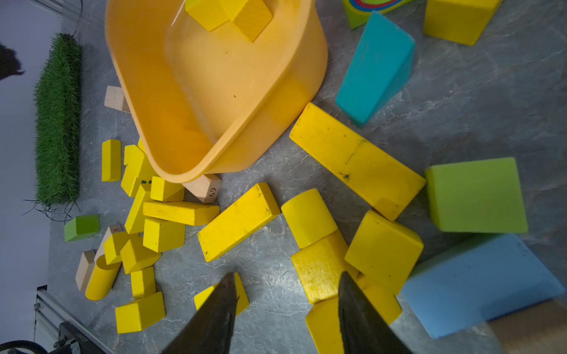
Q: Which is safer from a crop that removes the bottom part of the photo, the blue block @ 479,288 or the teal wedge?
A: the teal wedge
Q: Suppose the teal wedge gets bumped rightward in the photo. Does that move it toward the centre?
A: no
Q: If the gripper is at the image centre, which way, right or left, must it move in the image to get away from the blue block @ 479,288?
A: left
Q: If you're looking at the blue block @ 479,288 in the image and want to look at the cylinder @ 309,216 next, which way do you shift your gaze, left or right?
A: left
Q: Is this statement true or false: the teal wedge is not to the right of the green block @ 475,195?
A: true
